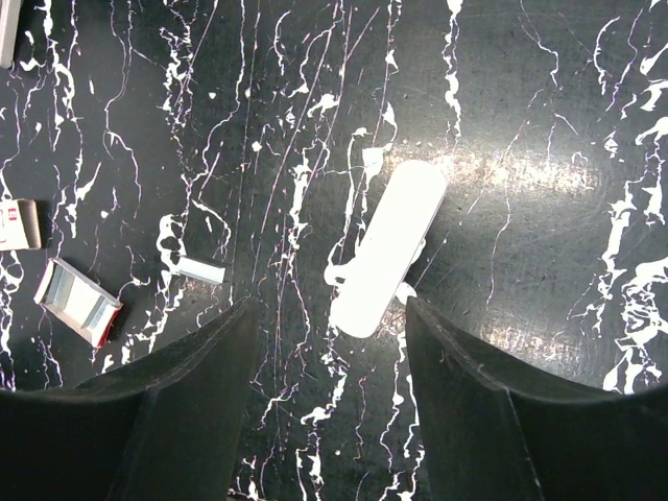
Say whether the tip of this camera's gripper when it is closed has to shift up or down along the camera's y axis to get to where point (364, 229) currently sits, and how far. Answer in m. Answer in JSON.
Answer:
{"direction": "up", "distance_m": 0.036}

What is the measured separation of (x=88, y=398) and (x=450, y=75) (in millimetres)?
249

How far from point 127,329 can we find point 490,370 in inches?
12.07

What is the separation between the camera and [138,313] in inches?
12.38

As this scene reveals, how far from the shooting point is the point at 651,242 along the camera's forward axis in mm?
225

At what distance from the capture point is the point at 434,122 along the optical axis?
248 mm

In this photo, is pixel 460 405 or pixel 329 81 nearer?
pixel 460 405

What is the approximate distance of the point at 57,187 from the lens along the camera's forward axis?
32.2 centimetres

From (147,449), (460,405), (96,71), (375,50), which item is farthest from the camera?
(96,71)

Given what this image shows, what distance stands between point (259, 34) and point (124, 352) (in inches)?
10.09

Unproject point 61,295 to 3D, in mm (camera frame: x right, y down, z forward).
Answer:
(-219, 33, 324)

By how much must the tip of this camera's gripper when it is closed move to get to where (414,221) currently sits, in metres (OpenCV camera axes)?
(0.043, -0.037, 0.061)

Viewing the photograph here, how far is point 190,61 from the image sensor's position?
283 mm

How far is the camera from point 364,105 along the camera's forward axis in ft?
0.843

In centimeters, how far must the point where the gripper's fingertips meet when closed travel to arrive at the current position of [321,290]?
12.7

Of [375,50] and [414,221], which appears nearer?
[414,221]

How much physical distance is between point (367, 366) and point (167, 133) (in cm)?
21.7

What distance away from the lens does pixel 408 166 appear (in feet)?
0.685

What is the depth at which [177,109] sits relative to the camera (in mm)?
289

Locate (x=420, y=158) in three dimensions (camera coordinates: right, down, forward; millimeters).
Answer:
(53, -59, 252)

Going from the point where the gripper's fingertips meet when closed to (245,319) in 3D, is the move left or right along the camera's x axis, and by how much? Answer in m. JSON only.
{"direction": "left", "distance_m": 0.027}

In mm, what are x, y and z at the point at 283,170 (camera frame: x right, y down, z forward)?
(-34, -56, 274)

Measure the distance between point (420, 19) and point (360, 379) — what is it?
23.0 centimetres

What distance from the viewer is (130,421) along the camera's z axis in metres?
0.058

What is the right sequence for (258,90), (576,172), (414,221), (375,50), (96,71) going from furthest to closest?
(96,71)
(258,90)
(375,50)
(576,172)
(414,221)

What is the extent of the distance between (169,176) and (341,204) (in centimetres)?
13.0
